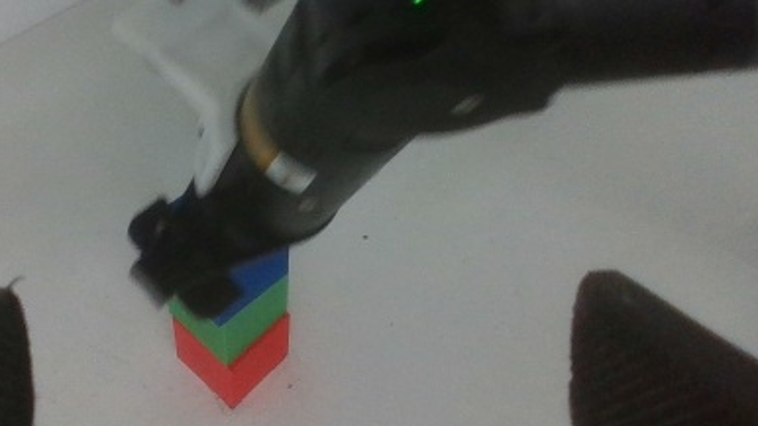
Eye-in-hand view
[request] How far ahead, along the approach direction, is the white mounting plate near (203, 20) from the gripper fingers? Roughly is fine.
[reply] Close to 9 in.
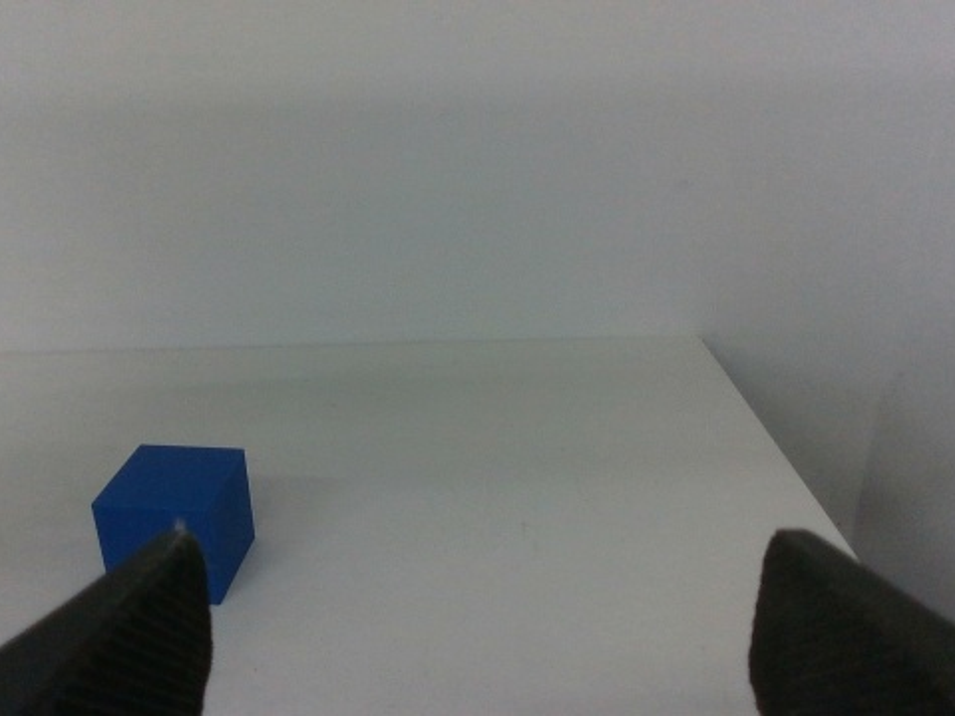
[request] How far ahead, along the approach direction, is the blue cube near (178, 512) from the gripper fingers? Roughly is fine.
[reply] Close to 9 in.
